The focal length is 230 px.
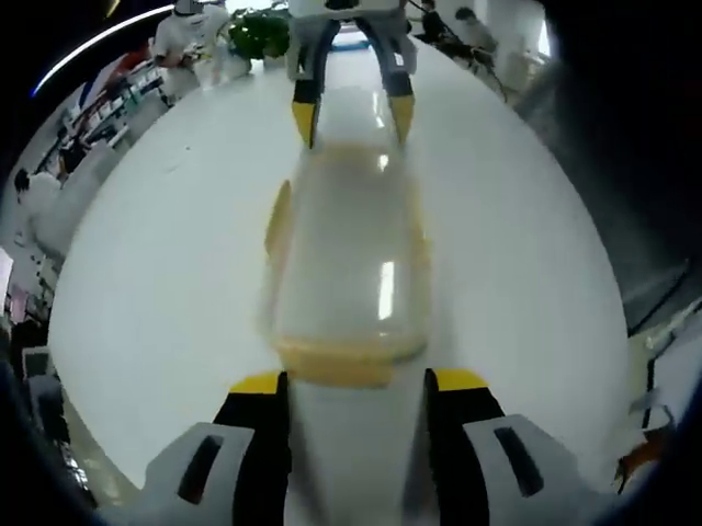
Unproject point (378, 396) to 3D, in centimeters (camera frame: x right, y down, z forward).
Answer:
(1.2, 7.6, 11.7)

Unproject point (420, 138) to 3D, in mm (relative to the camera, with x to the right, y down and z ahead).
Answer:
(71, -140, 228)

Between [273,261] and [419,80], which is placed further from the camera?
[419,80]

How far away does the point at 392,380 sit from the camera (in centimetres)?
12.1

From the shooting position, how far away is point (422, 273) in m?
0.15

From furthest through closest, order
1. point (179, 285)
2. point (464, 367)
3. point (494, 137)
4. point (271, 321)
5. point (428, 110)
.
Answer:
point (428, 110), point (494, 137), point (179, 285), point (271, 321), point (464, 367)

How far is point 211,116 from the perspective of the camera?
1.199 ft

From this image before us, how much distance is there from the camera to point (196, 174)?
9.53 inches

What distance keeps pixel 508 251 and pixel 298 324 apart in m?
0.16

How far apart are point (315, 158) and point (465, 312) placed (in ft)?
0.65

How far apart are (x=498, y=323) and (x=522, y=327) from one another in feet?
0.07

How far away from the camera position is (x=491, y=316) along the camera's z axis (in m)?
0.13

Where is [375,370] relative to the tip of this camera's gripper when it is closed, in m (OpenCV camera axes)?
(0.013, 0.012, 0.000)

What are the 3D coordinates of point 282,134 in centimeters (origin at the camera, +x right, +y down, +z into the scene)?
(-9.7, -16.7, 25.7)

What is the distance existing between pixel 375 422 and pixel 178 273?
0.669 ft

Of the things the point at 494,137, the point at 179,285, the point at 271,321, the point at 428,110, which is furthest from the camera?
the point at 428,110

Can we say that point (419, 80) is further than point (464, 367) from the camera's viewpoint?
Yes

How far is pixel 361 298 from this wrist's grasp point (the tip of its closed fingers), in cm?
3.6

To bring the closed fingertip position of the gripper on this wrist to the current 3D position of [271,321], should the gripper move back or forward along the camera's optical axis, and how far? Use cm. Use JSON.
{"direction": "forward", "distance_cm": 1.9}

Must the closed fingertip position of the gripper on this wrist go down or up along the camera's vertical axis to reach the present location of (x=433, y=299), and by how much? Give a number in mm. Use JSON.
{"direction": "up", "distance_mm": 27}

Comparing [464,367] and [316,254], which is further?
[316,254]

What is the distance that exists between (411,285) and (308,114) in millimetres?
158

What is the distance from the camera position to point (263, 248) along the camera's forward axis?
0.17 meters

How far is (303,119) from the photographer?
6.55 inches

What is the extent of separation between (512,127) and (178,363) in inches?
19.20

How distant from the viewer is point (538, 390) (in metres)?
0.10

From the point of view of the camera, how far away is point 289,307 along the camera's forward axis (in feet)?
0.48
